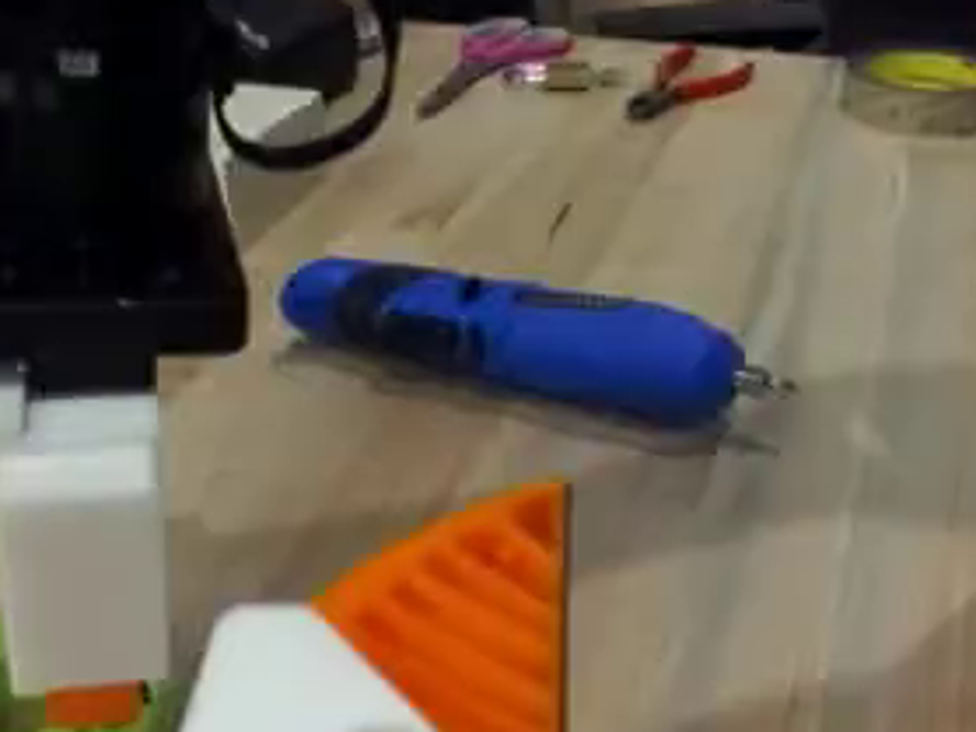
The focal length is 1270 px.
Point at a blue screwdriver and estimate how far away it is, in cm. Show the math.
Position in the image: (606, 355)
Edge pixels: (293, 277), (783, 394)
Apparent size = √((783 − 293)² + (394 − 277)²) = 504 px
Real size ≈ 21.9 cm
Depth = focal length × real size ÷ apparent size = 1270 × 21.9 ÷ 504 = 55.2 cm
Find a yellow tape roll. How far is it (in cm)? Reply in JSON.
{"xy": [918, 92], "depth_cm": 79.4}
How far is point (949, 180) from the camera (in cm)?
73.4
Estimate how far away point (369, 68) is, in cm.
91.1
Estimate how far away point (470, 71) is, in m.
0.894
